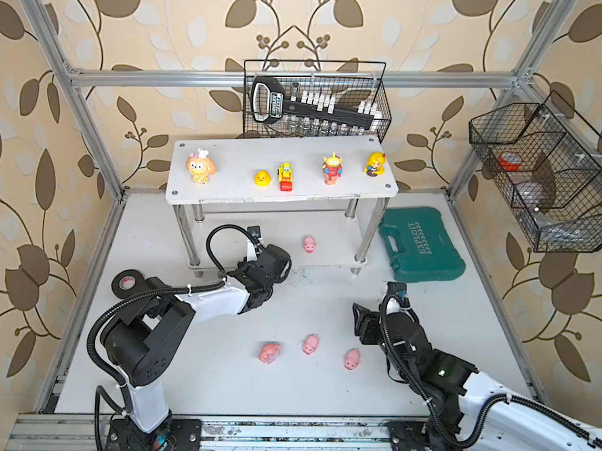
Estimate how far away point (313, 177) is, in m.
0.774
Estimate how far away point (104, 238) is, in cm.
115.6
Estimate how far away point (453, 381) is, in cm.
57.5
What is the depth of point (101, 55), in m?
0.902
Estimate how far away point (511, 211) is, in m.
0.759
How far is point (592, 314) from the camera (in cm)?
73.7
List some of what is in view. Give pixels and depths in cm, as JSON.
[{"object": "yellow rubber duck", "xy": [262, 178], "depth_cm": 73.9}, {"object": "large pink pig toy", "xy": [270, 351], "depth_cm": 82.8}, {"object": "alien figure toy", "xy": [332, 168], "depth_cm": 71.9}, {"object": "yellow red toy car", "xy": [285, 171], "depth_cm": 75.0}, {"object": "orange cat toy", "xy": [200, 167], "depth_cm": 72.5}, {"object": "yellow bear toy", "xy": [375, 166], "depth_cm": 76.0}]
